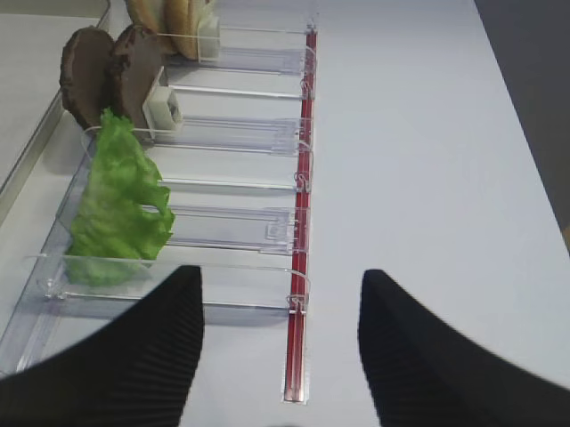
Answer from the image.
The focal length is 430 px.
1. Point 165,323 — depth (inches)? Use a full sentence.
The camera is separated from point 165,323 by 3.4 inches.
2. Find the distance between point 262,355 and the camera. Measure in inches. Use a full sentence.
The distance from the camera to point 262,355 is 11.0 inches.
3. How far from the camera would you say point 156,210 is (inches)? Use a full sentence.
Point 156,210 appears at a camera distance of 10.8 inches.
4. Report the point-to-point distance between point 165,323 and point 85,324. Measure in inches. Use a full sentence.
The Euclidean distance from point 165,323 to point 85,324 measures 9.3 inches.
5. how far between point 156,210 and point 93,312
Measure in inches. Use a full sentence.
Taking depth into account, point 156,210 and point 93,312 are 3.4 inches apart.
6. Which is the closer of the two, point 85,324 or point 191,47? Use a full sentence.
Of point 85,324 and point 191,47, the lower depth value goes to point 85,324.
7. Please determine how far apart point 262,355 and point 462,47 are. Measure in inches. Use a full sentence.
The actual distance between point 262,355 and point 462,47 is close to 16.0 inches.
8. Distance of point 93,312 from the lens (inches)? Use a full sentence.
Measured from the camera, point 93,312 is 11.6 inches away.
